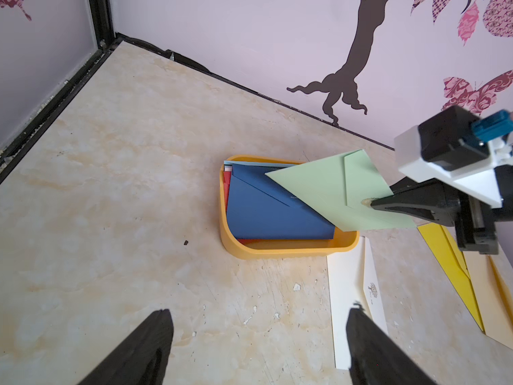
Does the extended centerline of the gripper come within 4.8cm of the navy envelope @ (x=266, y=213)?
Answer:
no
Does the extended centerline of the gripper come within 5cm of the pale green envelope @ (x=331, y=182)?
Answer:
no
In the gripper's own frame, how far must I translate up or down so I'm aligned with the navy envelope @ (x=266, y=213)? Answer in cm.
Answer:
10.0 down
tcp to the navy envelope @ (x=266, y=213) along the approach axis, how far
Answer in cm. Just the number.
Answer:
24.7
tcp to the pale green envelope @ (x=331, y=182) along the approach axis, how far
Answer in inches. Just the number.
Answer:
8.0
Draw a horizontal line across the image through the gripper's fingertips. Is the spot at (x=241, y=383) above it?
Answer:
no
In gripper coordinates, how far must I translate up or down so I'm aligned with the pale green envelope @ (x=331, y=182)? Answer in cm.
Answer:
3.0 down
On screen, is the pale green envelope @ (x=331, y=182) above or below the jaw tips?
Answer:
above
